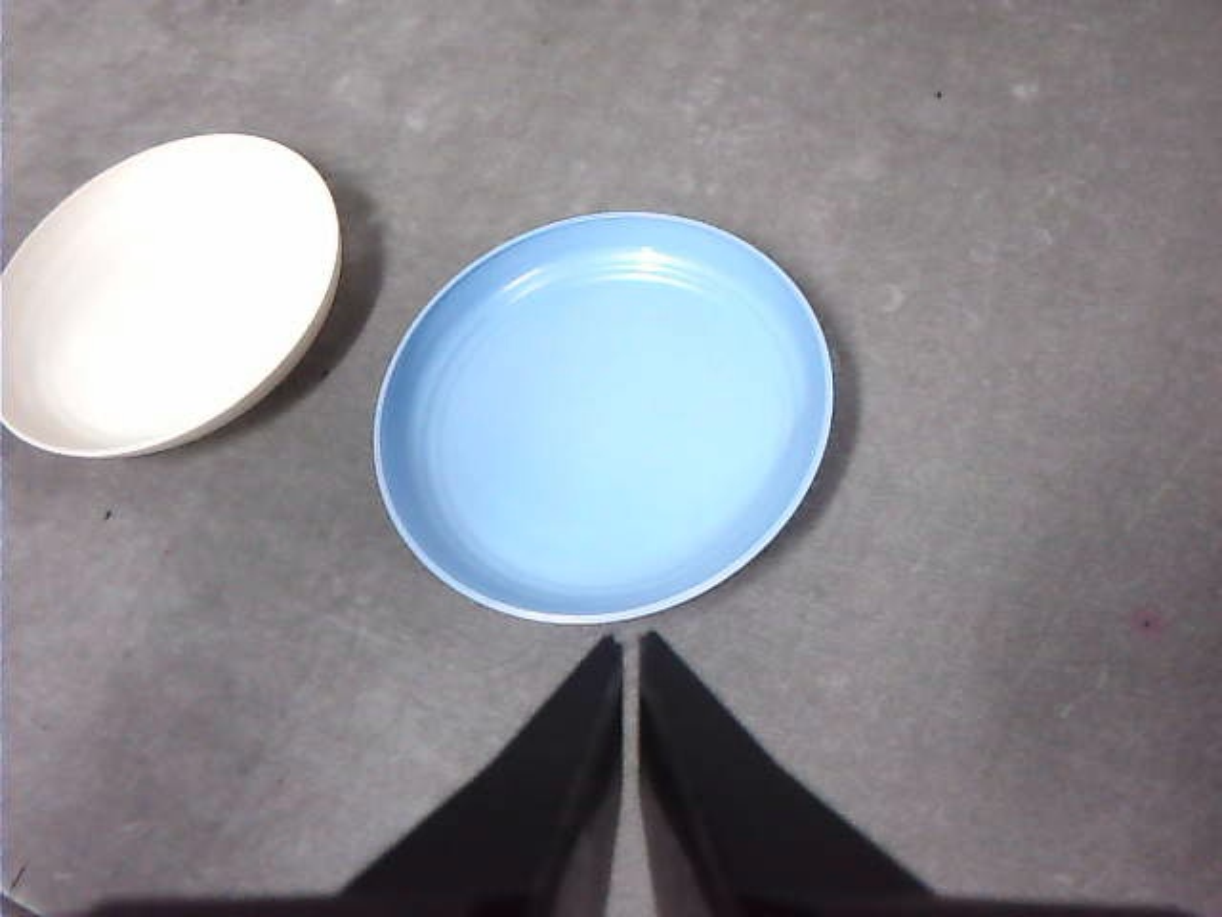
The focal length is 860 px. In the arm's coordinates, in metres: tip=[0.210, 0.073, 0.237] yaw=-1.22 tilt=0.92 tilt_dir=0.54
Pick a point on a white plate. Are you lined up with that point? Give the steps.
White plate: pixel (165, 291)
Where the gripper would land if lowered straight down: (763, 843)
Error right in the picture ≈ -0.289 m
Error up in the picture ≈ 0.266 m
Picture right, in the arm's axes = (cos(yaw), sin(yaw)) = (cos(-1.22), sin(-1.22)) = (0.344, -0.939)
Picture up, in the arm's axes = (-sin(yaw), cos(yaw)) = (0.939, 0.344)
Move = error right · picture right + error up · picture up = -0.289 · (0.344, -0.939) + 0.266 · (0.939, 0.344) = (0.150, 0.363) m
Goal = tip + move = (0.210, 0.073) + (0.150, 0.363) = (0.360, 0.436) m
Distance to move = √(0.150² + 0.363²) = 0.393 m
Lined up (within 0.02 m)? 0.393 ≥ 0.02, so no
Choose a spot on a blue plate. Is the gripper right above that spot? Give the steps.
Blue plate: pixel (604, 415)
Where the gripper would land if lowered straight down: (763, 843)
Error right in the picture ≈ -0.058 m
Error up in the picture ≈ 0.177 m
Picture right, in the arm's axes = (cos(yaw), sin(yaw)) = (cos(-1.22), sin(-1.22)) = (0.344, -0.939)
Picture up, in the arm's axes = (-sin(yaw), cos(yaw)) = (0.939, 0.344)
Move = error right · picture right + error up · picture up = -0.058 · (0.344, -0.939) + 0.177 · (0.939, 0.344) = (0.146, 0.115) m
Goal = tip + move = (0.210, 0.073) + (0.146, 0.115) = (0.356, 0.188) m
Distance to move = √(0.146² + 0.115²) = 0.186 m
Lined up (within 0.02 m)? 0.186 ≥ 0.02, so no
